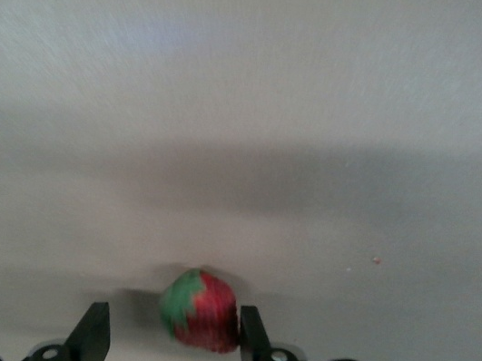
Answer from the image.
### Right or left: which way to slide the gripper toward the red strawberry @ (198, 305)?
Right.

